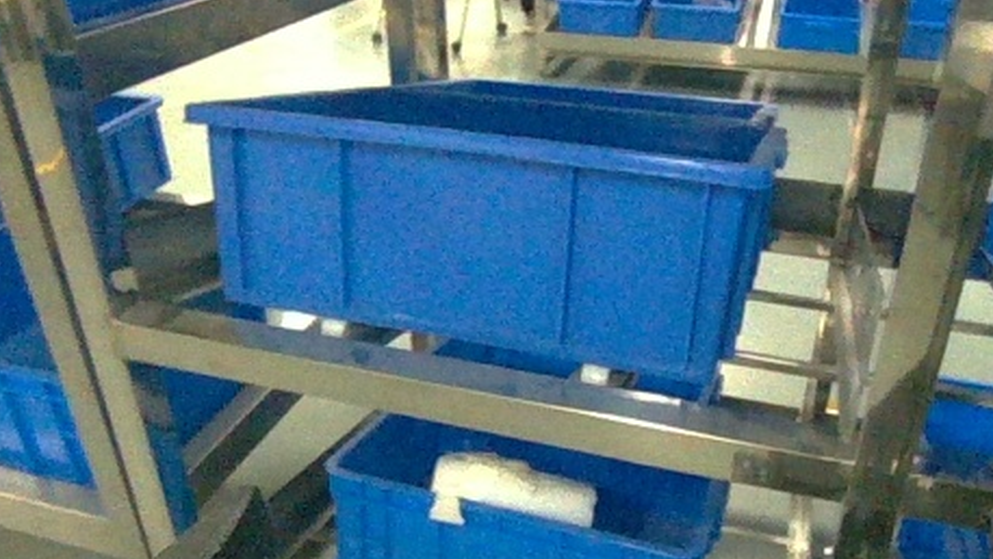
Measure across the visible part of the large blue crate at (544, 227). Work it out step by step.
Actual size ≈ 44.6 cm
Endpoints: (217, 191), (758, 251)
Size in the image = √((758 − 217)² + (251 − 191)²) = 544 px
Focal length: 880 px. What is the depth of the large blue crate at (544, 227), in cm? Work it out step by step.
Depth = focal length × actual size / size in the image = 880 × 44.6 / 544 = 72.1 cm
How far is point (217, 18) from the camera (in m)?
0.933
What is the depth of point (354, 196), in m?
0.698
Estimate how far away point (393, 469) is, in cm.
110.6
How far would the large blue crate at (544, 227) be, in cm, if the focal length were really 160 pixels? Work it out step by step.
Depth = focal length × actual size / size in the image = 160 × 44.6 / 544 = 13.1 cm
